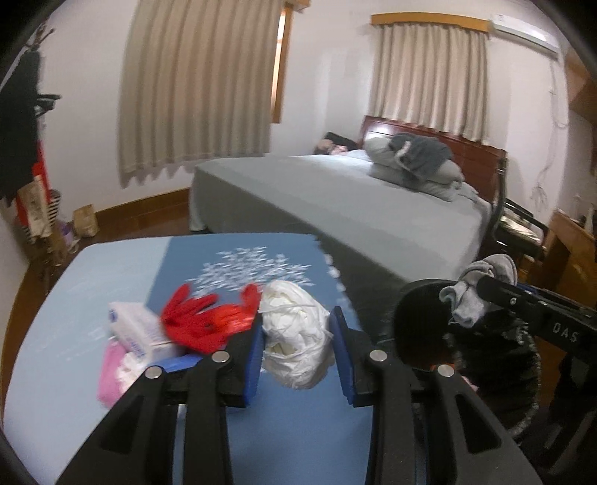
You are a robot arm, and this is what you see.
The straight-line distance between the red glove at pixel <198, 317> and pixel <256, 218> is 78 cm.
The white box at pixel <138, 328> and the grey bed at pixel <373, 209> sit about 87 cm from each other.
The crumpled white plastic bag at pixel <295, 336> and pixel <323, 118> sit about 316 cm from each other.
From the viewpoint of this photo, pixel <323, 118> is 264 cm away.
The camera's distance to the red glove at pixel <198, 317> comes out to 27 cm.
Looking at the white box at pixel <138, 328> and pixel <230, 112>, the camera sits closer to the white box at pixel <138, 328>.
From the viewpoint, pixel <256, 218> is farther than the grey bed at pixel <373, 209> by approximately 13 cm.
